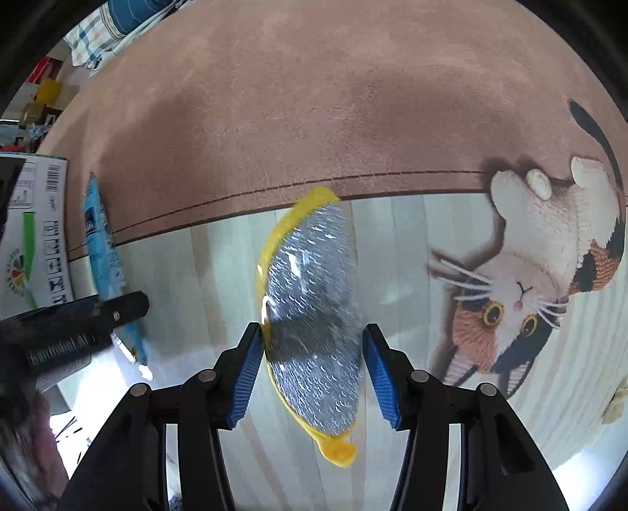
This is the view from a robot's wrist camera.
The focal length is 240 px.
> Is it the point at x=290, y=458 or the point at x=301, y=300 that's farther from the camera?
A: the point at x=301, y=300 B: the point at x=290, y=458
B: the point at x=290, y=458
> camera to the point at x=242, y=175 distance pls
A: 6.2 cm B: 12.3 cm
B: 12.3 cm
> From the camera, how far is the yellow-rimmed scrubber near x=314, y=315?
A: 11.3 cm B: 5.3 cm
A: 11.3 cm
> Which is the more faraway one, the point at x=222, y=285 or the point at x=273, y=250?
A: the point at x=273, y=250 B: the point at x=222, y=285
B: the point at x=222, y=285
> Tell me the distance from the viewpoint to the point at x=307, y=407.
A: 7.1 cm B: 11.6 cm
B: 11.6 cm
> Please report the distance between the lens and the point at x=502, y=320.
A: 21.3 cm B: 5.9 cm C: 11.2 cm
C: 11.2 cm
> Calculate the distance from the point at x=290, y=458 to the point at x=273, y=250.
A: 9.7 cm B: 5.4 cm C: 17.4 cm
C: 17.4 cm
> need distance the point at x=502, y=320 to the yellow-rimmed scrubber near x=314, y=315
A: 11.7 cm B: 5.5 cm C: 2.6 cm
A: 11.7 cm
